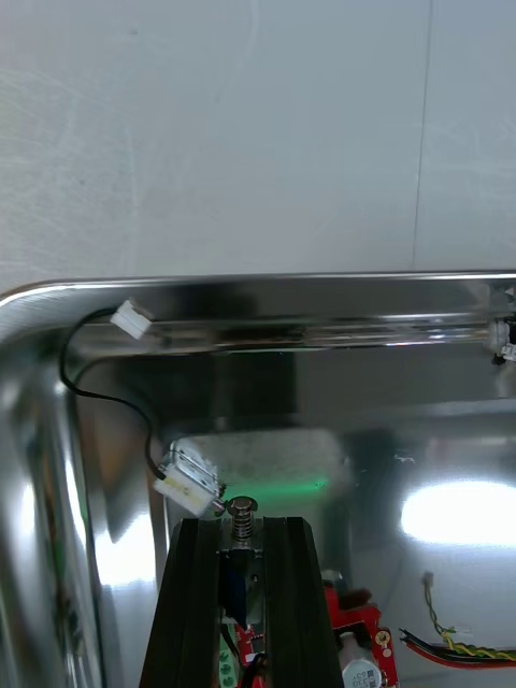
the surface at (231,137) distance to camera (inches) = 5.2
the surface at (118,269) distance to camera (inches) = 5.4
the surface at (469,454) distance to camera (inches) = 6.5
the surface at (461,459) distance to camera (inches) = 6.5
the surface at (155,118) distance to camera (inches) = 5.1
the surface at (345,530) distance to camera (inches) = 6.6
